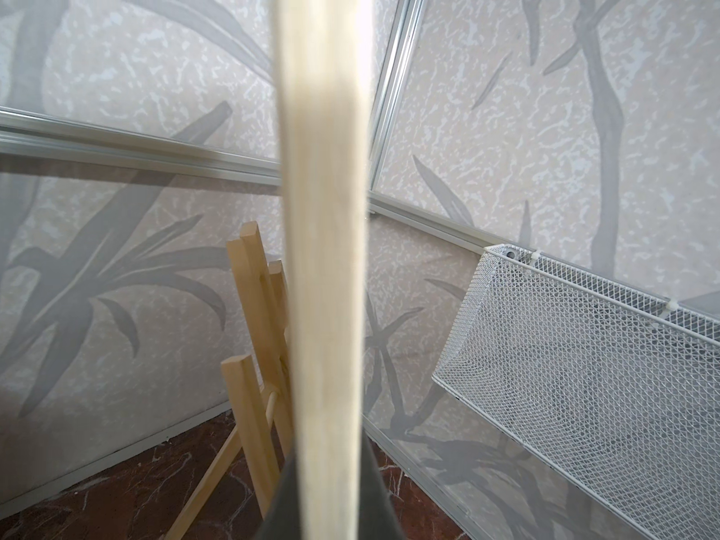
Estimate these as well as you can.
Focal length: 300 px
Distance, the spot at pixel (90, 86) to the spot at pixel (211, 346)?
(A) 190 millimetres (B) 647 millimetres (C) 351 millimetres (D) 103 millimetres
C
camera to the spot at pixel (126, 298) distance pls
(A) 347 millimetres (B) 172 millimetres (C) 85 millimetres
A
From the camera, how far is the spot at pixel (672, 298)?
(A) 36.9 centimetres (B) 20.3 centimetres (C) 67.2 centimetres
A
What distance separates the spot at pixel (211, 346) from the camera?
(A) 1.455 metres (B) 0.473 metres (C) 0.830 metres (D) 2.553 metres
B
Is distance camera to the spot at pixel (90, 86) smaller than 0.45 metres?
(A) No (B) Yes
B
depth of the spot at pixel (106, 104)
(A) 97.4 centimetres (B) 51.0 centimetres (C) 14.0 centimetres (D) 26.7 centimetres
D
